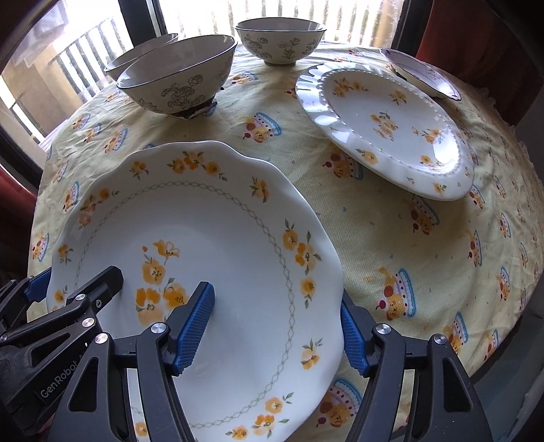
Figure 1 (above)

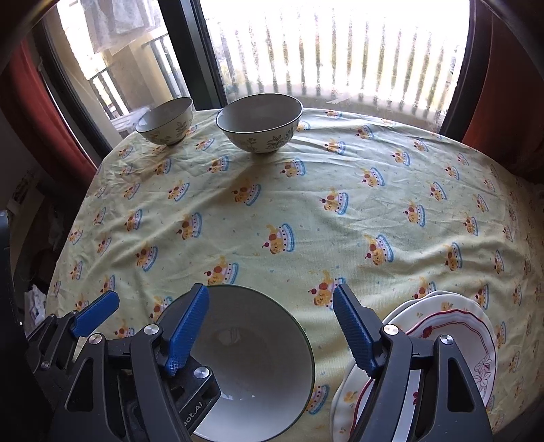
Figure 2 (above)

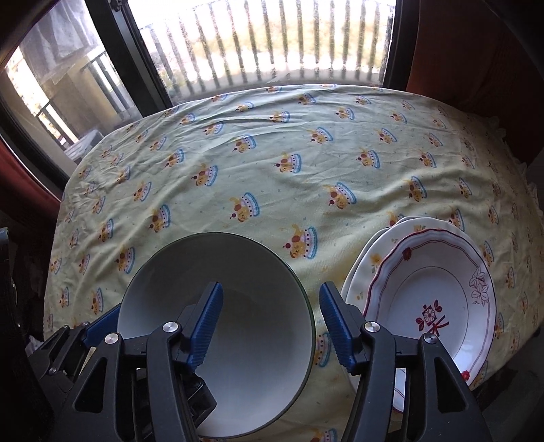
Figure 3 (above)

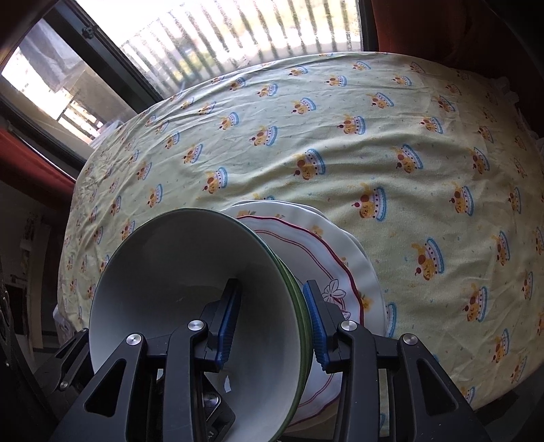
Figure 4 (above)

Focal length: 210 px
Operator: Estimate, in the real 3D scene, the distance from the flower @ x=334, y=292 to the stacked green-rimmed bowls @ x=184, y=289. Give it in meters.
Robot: About 0.101 m.
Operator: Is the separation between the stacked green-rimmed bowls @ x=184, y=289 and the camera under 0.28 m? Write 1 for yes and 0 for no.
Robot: 1
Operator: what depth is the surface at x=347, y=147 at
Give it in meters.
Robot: About 0.213 m.
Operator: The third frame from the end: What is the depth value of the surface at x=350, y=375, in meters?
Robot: About 0.127 m.
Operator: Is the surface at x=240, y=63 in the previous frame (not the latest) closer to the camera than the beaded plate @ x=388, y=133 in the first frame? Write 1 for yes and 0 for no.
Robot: 0
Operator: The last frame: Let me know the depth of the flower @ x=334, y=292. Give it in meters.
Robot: About 0.134 m.
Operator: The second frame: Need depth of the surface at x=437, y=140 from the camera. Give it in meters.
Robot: About 0.296 m.
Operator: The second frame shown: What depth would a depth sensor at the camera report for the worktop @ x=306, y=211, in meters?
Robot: About 0.251 m.
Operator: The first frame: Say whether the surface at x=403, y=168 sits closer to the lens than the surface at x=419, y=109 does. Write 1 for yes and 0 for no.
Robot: 1
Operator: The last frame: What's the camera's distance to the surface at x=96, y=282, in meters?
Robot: About 0.281 m.
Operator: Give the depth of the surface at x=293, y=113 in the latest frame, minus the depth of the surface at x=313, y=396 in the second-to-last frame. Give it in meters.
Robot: 0.102 m.
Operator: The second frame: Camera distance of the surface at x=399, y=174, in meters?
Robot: About 0.265 m.
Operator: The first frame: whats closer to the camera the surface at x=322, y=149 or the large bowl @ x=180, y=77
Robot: The large bowl @ x=180, y=77.
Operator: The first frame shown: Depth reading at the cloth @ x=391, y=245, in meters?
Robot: About 0.136 m.
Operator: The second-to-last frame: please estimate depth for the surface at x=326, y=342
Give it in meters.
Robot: About 0.175 m.
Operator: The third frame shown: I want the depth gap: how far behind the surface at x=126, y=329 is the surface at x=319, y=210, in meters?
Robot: About 0.127 m.
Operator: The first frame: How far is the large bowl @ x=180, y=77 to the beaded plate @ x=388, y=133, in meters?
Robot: About 0.197 m.
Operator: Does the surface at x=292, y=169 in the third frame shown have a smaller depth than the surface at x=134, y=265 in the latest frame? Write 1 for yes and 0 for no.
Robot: 0
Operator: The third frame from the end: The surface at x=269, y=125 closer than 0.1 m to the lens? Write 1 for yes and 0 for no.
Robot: 0
